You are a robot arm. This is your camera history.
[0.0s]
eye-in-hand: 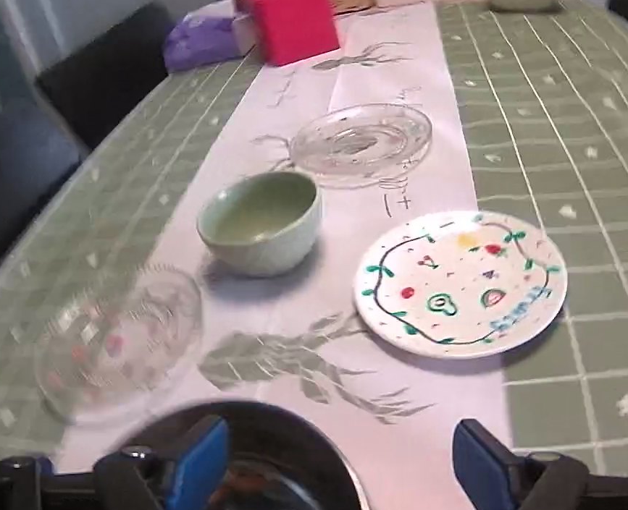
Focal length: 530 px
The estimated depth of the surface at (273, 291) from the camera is 406 millimeters.
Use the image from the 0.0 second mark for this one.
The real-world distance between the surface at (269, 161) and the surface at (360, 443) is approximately 360 millimeters.
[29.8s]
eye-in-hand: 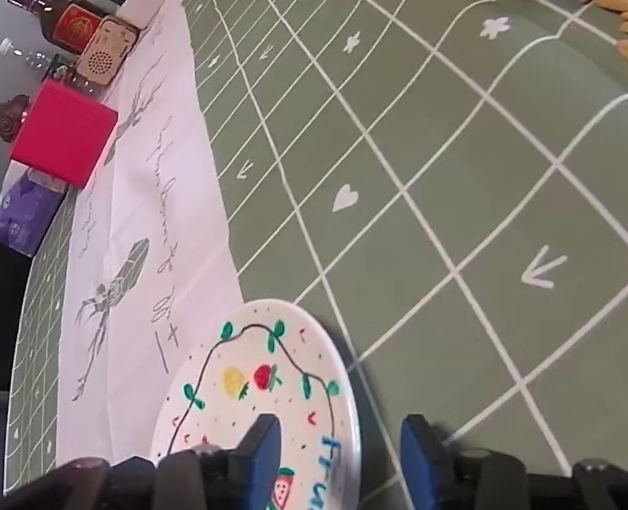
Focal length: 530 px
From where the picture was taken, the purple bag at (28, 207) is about 774 millimeters away.
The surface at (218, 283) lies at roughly 289 millimeters from the camera.
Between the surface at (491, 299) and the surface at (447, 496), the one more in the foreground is the surface at (447, 496).
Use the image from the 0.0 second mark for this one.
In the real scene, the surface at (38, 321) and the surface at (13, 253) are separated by 164 millimeters, point to point.
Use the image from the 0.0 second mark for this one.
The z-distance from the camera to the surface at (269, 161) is 575 millimeters.
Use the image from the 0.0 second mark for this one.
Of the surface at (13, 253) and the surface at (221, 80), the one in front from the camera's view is the surface at (13, 253).
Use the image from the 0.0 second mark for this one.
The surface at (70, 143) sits 739 millimeters from the camera.
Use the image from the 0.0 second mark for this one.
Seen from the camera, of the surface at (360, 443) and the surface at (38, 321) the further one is the surface at (38, 321).
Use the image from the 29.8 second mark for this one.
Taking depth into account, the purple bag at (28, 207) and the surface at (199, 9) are 425 millimeters apart.
